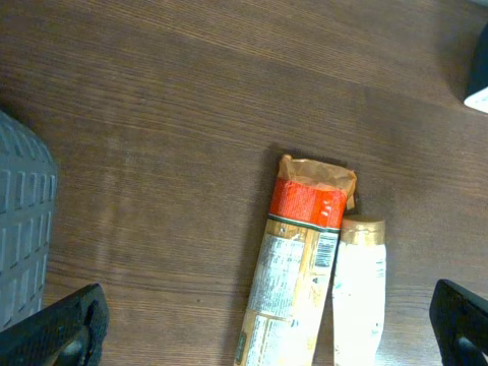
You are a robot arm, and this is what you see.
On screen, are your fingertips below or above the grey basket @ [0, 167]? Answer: below
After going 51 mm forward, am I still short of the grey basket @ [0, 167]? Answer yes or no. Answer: yes
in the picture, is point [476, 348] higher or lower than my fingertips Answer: lower
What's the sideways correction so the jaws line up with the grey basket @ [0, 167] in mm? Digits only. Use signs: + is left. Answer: +156
